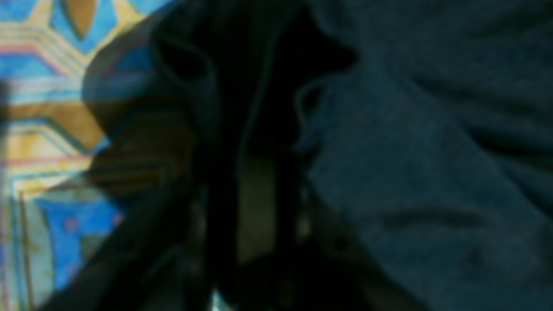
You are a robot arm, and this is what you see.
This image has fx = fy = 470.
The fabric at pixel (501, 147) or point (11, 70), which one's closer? point (11, 70)
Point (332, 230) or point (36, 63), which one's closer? point (332, 230)
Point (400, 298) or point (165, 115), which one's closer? point (400, 298)
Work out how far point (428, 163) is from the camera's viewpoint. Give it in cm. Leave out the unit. 14.0
